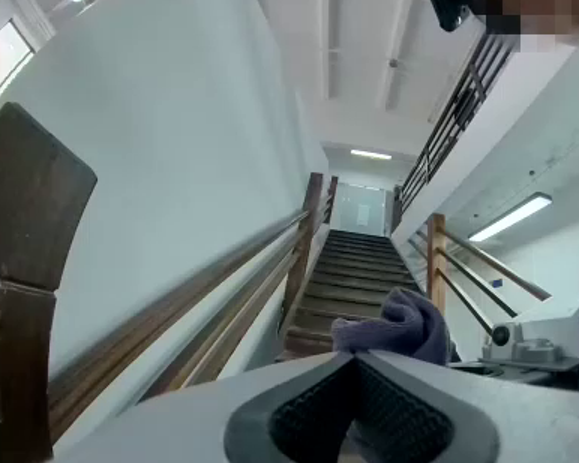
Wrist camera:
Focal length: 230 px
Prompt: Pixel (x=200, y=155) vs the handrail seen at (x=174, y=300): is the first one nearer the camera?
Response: No

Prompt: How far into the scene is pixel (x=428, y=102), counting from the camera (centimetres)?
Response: About 436.5 cm

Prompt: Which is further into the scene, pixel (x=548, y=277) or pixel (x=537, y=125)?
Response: Pixel (x=548, y=277)

